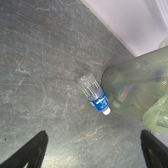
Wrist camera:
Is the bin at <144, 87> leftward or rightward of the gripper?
right
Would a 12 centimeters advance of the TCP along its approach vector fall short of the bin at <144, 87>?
yes
